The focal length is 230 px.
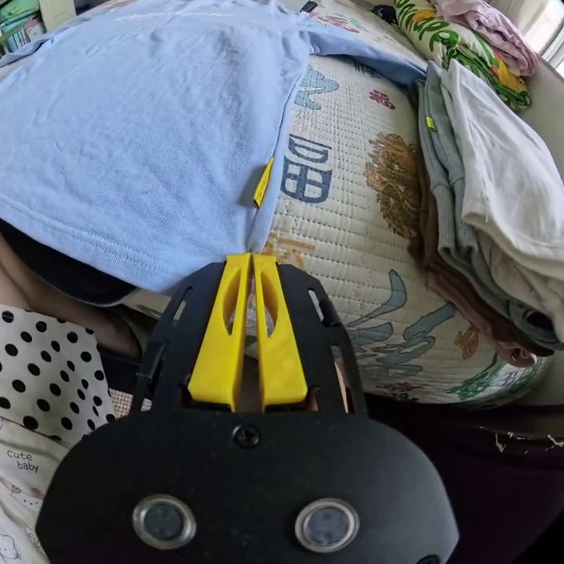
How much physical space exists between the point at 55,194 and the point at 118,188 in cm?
8.2

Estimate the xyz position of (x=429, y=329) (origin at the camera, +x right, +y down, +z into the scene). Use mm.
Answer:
(227, 75, 309)

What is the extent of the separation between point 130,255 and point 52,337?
346mm

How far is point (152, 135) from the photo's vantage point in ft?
0.679

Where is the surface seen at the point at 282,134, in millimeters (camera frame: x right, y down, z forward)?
(6, -195, 264)

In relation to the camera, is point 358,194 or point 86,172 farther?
point 358,194

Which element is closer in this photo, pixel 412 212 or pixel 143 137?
pixel 143 137

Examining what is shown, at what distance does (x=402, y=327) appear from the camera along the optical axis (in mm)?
299

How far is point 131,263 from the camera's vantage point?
0.560 ft

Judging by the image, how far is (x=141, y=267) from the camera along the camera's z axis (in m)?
0.173

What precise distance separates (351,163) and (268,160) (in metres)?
0.140

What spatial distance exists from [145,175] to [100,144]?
0.295 ft

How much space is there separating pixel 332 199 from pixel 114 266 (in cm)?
26.1

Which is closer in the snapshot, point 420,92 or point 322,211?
point 322,211

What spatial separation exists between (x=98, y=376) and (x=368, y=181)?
0.629 m

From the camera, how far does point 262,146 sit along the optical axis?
0.246 m

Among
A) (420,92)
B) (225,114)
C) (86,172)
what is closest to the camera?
(86,172)

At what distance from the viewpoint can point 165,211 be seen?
197 mm

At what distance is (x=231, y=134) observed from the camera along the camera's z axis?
9.32 inches

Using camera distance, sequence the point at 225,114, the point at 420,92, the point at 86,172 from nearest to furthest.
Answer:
the point at 86,172, the point at 225,114, the point at 420,92

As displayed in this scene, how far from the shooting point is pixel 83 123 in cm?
17.9

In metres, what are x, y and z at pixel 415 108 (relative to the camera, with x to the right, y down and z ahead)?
(0.364, -0.431, 0.425)

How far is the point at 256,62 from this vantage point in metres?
0.272
